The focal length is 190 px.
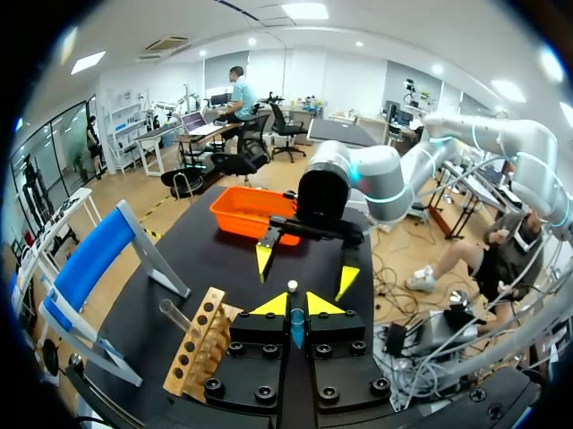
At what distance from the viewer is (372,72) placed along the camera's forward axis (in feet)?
11.029

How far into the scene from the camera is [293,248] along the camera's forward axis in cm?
55.9

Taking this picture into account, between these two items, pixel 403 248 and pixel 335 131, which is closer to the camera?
pixel 403 248

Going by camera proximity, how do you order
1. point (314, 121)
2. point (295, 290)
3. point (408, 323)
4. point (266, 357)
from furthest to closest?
point (314, 121) → point (408, 323) → point (295, 290) → point (266, 357)

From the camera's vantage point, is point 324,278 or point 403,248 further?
point 403,248

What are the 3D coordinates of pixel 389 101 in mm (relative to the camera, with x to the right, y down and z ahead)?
(2451, -3209, 3770)

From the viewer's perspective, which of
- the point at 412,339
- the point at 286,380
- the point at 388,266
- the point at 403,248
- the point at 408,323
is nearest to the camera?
the point at 286,380

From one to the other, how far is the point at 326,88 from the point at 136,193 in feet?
15.402

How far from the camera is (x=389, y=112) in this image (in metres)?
3.770

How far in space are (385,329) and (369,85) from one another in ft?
16.775

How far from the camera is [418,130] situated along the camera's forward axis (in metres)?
3.562

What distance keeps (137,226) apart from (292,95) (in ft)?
16.696

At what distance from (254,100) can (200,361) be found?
8.546 feet

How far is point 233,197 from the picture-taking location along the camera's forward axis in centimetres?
64.9

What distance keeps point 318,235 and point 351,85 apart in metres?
5.097

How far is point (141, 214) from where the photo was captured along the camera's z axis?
176.6 cm

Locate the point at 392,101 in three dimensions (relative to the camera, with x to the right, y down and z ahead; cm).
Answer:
(252.8, -321.8, 375.2)

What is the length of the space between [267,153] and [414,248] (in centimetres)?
180.1

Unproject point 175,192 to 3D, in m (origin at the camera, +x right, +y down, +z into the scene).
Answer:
(-0.954, -0.247, 1.270)

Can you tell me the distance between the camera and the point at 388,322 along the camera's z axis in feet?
3.576

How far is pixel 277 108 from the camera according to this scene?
244.2cm

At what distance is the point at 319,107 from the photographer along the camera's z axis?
131.68 inches
